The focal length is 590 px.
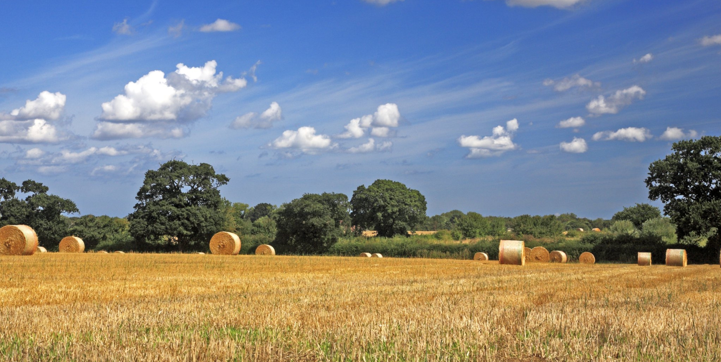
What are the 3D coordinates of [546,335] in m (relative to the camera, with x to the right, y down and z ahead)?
(2.15, 1.79, 6.82)

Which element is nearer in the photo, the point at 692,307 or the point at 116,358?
the point at 116,358

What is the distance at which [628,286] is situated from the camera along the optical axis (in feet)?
49.9

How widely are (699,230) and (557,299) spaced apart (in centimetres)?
3265

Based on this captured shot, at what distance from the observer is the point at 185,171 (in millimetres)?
51661

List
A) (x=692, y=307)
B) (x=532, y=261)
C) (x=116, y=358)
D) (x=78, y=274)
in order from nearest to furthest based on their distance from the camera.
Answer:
(x=116, y=358) → (x=692, y=307) → (x=78, y=274) → (x=532, y=261)

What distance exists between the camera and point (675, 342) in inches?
256

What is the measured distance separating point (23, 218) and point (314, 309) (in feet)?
168

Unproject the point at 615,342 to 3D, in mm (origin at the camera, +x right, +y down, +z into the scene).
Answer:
(2843, 1801, 6578)

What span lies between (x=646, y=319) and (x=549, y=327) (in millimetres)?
1778

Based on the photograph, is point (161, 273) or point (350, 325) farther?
point (161, 273)

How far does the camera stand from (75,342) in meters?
5.65

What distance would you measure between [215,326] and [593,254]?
134 feet

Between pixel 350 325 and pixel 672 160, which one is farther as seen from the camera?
pixel 672 160

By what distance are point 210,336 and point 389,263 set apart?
25430 millimetres

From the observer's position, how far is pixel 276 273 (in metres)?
19.8

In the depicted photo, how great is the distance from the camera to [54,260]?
25530 mm

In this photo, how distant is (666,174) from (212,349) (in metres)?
41.2

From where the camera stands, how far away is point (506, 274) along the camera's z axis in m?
20.1

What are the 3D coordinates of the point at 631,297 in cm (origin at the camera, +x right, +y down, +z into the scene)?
(542, 235, 1186)

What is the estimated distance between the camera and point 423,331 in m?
6.66

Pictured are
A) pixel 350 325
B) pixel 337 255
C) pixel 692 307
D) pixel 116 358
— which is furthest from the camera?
pixel 337 255

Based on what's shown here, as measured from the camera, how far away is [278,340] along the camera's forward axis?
6003 mm
